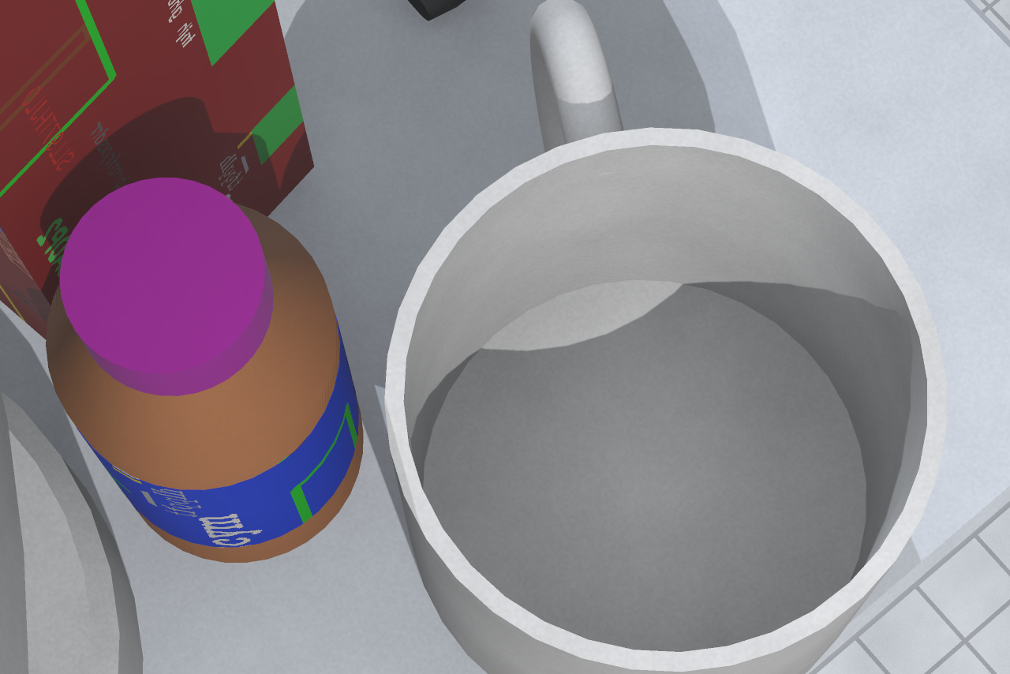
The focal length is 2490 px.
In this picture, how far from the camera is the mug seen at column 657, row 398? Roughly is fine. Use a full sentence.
The estimated depth of the mug seen at column 657, row 398 from the camera is 18 inches.
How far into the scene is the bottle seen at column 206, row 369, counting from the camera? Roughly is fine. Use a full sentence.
The estimated depth of the bottle seen at column 206, row 369 from the camera is 14 inches.
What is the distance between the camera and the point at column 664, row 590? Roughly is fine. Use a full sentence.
The point at column 664, row 590 sits 18 inches from the camera.
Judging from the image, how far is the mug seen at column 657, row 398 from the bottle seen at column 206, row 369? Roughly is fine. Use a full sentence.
Between the mug seen at column 657, row 398 and the bottle seen at column 206, row 369, the distance is 5 inches.
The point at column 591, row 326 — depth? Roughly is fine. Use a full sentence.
Along the camera's viewing axis, the point at column 591, row 326 is 18 inches out.
